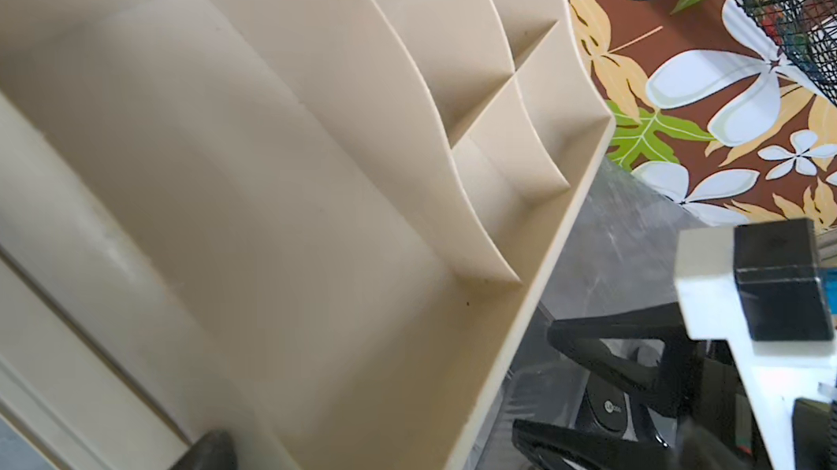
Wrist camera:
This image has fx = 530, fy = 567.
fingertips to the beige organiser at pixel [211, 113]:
135 millimeters
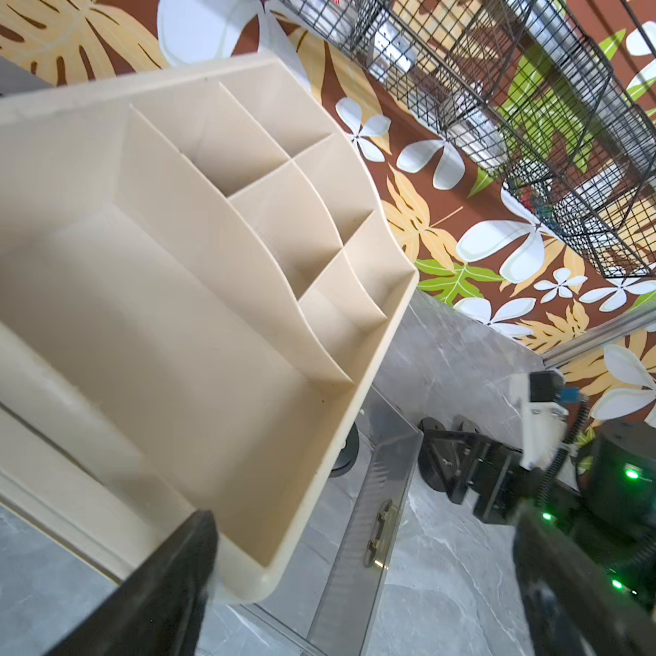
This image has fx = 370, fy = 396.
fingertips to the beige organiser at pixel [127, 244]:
164 millimeters
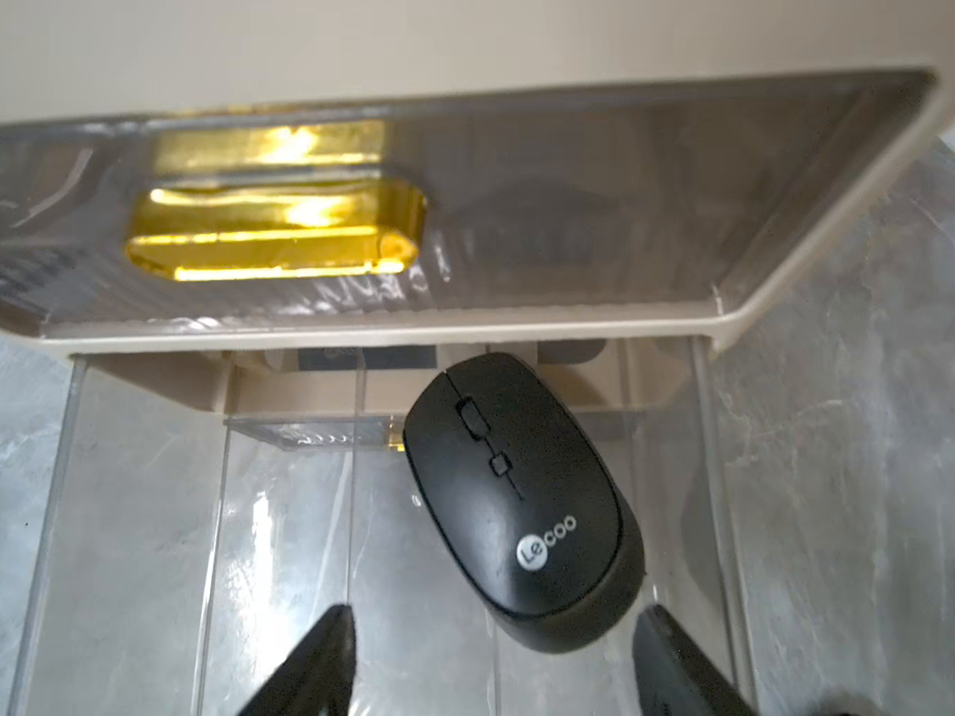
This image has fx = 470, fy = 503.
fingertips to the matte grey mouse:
58 millimeters
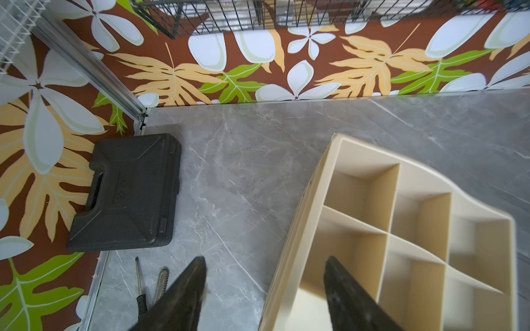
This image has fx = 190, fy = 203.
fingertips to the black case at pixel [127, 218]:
384 millimeters
